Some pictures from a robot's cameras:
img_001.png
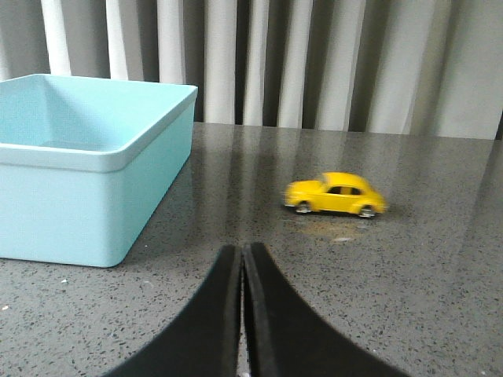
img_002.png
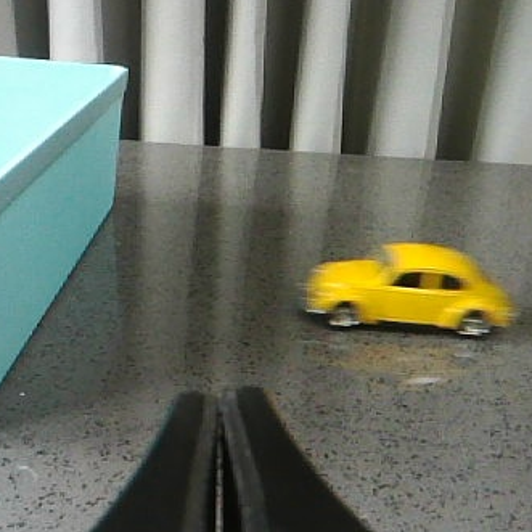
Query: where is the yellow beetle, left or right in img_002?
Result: Right.
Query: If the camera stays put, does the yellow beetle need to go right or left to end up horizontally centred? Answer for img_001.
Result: Left.
